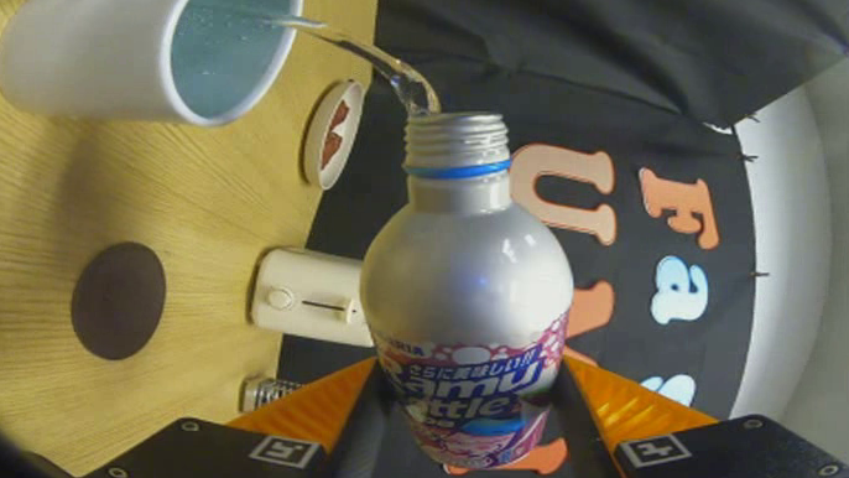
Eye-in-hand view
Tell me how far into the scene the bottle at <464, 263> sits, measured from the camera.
100 millimeters

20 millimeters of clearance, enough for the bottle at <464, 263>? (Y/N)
N

